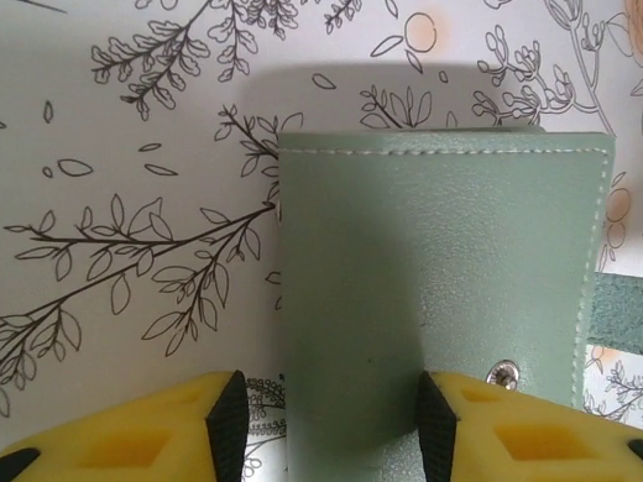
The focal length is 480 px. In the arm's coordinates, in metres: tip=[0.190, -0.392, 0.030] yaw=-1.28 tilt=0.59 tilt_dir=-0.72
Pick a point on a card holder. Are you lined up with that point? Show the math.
Card holder: pixel (438, 250)
Spot straight below the gripper: (325, 387)
Gap right in the picture ≈ 0.021 m
Gap up in the picture ≈ 0.027 m
Picture right, in the arm's axes = (cos(yaw), sin(yaw)) = (cos(-1.28), sin(-1.28)) = (0.287, -0.958)
Picture up, in the arm's axes = (-sin(yaw), cos(yaw)) = (0.958, 0.287)
Move = gap right * picture right + gap up * picture up = 0.021 * (0.287, -0.958) + 0.027 * (0.958, 0.287) = (0.032, -0.012) m
Goal = tip + move = (0.190, -0.392) + (0.032, -0.012) = (0.222, -0.404) m
Length of the move = sqrt(0.032^2 + (-0.012)^2) = 0.034 m
Lined up (within 0.02 m)? 0.034 >= 0.02, so no
